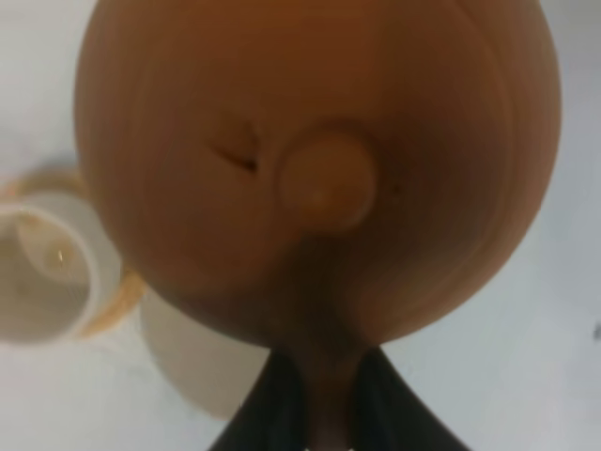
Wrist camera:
**Question:** I need to know: is point column 106, row 339 over 200 mm from the camera? Reply YES or NO.
**Answer:** YES

**Question:** Please tell me the depth of point column 576, row 190 as seen from the camera. (in millimetres) Roughly is fine.
**Answer:** 253 mm

**Question:** From where this photo was taken, how far away is point column 568, row 183 (millimetres)? Roughly is fine.
**Answer:** 252 mm

**Question:** camera to point column 527, row 369 distance pls
(in millimetres) Roughly is fine.
**Answer:** 278 mm

**Question:** How much distance separates the camera from point column 163, row 431 (millimetres)? Roughly is fine.
**Answer:** 277 mm

**Question:** Please report the distance between the lens and point column 489, row 330. (in millimetres) Roughly is fine.
**Answer:** 273 mm

**Question:** How far are point column 197, row 382 and point column 576, row 190 from each other (millimetres)? Roughly is fine.
**Answer:** 194 mm

